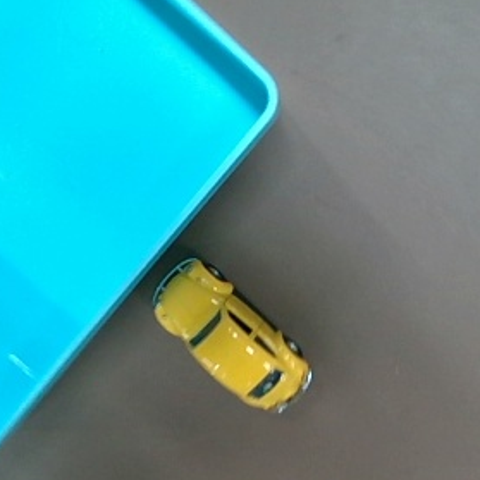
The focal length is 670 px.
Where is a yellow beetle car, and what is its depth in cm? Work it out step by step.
Location: (231, 338)
Opposite edges: (167, 277), (295, 399)
Size in the image = √((295 − 167)² + (399 − 277)²) = 177 px
Physical size ≈ 11.2 cm
Distance from the camera = focal length × physical size / size in the image = 670 × 11.2 / 177 = 42.4 cm
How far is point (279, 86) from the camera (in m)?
0.393
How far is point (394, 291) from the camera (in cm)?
41.5
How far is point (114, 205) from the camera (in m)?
0.424
